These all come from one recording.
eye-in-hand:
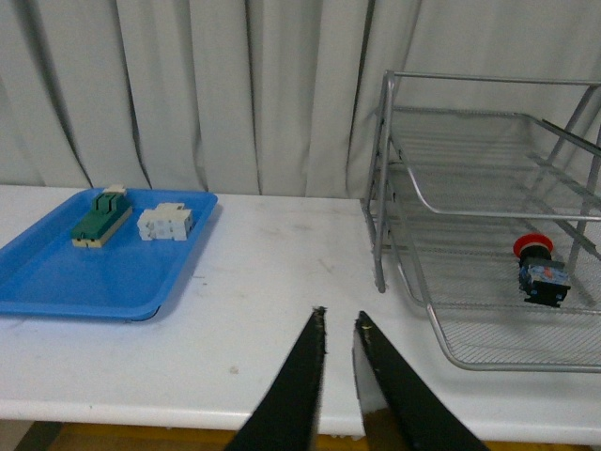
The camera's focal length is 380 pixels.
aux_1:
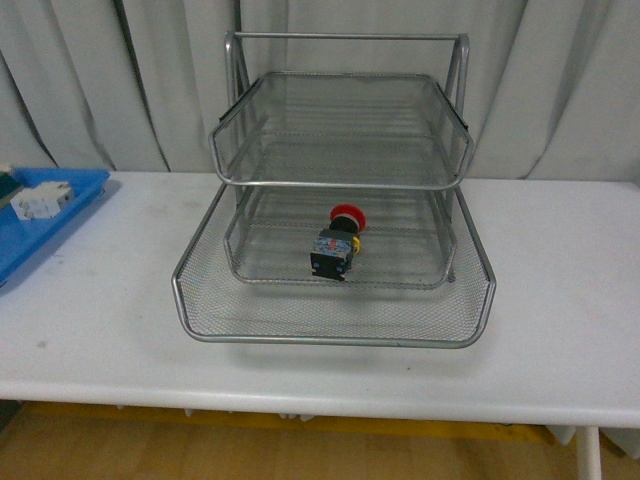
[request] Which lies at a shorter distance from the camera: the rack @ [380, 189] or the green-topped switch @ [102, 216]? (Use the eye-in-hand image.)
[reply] the rack
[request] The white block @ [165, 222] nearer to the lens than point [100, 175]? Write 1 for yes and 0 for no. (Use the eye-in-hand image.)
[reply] 1
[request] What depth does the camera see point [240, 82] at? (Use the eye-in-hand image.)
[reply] 619 mm
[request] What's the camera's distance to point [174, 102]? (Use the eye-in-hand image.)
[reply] 638 mm
